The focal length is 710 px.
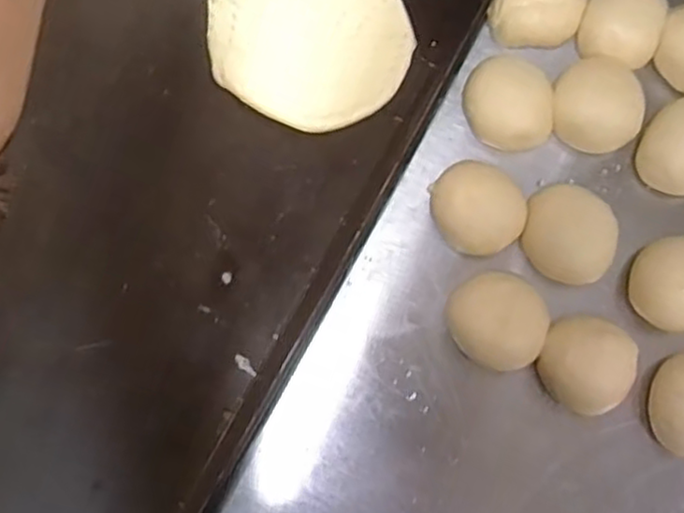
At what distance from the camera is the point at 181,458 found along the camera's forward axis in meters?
0.463

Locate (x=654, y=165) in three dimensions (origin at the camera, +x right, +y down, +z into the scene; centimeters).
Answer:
(21.4, -6.2, 47.2)

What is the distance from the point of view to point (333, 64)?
505mm

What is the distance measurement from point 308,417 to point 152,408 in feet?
0.336

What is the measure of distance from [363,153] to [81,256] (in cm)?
20.4

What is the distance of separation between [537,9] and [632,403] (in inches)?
10.95

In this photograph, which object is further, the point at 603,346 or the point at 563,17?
the point at 563,17

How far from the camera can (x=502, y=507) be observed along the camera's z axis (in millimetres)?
450

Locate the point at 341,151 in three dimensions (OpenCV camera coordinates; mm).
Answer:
(-1, -74, 494)

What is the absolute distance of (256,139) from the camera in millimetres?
500

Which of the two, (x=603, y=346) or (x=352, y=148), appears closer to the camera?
(x=603, y=346)

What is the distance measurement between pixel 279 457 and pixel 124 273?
161 mm

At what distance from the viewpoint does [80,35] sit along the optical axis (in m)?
0.512

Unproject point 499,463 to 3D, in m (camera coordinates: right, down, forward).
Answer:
(0.102, 0.134, 0.453)

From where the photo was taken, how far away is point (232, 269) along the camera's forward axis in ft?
1.584

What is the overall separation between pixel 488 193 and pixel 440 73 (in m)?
0.099

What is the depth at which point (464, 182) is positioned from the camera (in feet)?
1.487

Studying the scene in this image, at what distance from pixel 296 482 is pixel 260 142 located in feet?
0.761

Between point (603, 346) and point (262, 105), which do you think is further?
point (262, 105)

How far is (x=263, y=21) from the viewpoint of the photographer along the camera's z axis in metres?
0.513

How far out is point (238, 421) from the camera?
1.529ft
